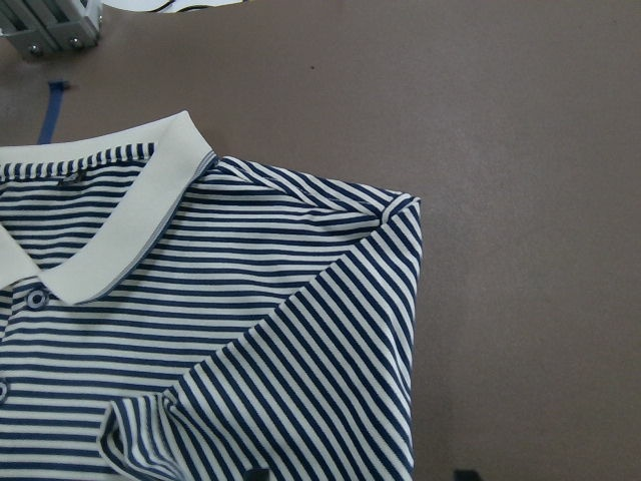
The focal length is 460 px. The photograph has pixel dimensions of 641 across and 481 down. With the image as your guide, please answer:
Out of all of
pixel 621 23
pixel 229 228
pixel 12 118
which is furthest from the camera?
pixel 12 118

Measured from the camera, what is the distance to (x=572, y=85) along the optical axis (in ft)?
0.88

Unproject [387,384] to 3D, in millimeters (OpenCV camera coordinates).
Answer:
(27, 60, 192)

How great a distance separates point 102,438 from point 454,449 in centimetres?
15.7

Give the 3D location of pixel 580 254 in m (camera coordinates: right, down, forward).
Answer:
(0.125, 0.007, 0.224)

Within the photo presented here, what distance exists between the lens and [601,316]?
0.21 m

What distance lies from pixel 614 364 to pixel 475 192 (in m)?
0.10

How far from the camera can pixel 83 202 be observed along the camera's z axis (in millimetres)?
274

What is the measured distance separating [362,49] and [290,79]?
5.1 centimetres

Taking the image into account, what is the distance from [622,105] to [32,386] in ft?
1.13

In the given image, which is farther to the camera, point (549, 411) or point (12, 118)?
point (12, 118)

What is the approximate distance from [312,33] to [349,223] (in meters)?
0.16

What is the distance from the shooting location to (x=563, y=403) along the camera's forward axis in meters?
0.20

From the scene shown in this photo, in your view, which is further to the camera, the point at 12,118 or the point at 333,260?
the point at 12,118

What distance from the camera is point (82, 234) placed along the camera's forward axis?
0.886 ft

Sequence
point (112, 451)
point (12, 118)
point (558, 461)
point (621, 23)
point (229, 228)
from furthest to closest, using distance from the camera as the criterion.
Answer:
point (12, 118) → point (621, 23) → point (229, 228) → point (112, 451) → point (558, 461)

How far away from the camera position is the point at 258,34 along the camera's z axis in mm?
328

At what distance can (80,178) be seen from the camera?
10.99 inches

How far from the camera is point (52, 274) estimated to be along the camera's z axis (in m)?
0.26

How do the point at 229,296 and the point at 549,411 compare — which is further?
the point at 229,296

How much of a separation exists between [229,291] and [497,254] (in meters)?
0.14

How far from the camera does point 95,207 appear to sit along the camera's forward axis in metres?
0.27

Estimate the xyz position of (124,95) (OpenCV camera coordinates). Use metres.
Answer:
(-0.137, -0.100, 0.322)
